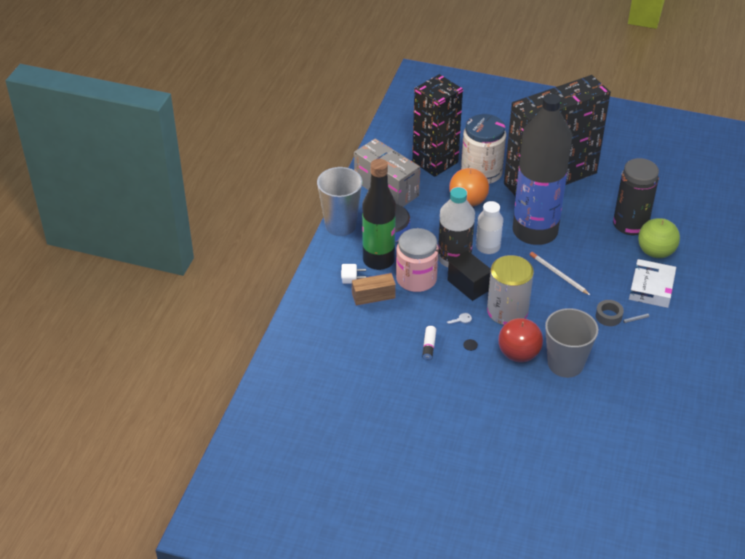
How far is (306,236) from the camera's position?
367.6 centimetres

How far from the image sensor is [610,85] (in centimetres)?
419.2

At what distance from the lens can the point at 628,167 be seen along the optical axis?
2318mm

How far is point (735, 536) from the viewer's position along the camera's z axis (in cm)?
192.4

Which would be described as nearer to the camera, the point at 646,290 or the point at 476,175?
the point at 646,290

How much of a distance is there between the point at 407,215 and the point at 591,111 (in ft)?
1.32

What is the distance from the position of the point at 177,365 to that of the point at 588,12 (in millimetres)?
2107

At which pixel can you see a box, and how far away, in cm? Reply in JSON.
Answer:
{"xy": [436, 124], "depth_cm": 242.2}

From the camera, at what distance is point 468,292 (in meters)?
2.27

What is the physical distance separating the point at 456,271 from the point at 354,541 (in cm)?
57.2

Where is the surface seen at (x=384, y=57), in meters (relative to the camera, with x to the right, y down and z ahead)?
(0.041, -0.764, 4.305)

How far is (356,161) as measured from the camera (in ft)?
8.09

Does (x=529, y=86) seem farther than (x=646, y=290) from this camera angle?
Yes

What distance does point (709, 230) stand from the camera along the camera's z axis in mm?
2407

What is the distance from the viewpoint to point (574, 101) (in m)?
2.36

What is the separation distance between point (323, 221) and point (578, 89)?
548 millimetres

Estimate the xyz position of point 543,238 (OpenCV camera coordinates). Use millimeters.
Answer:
(324, -78, 2368)

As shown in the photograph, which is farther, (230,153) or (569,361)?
(230,153)
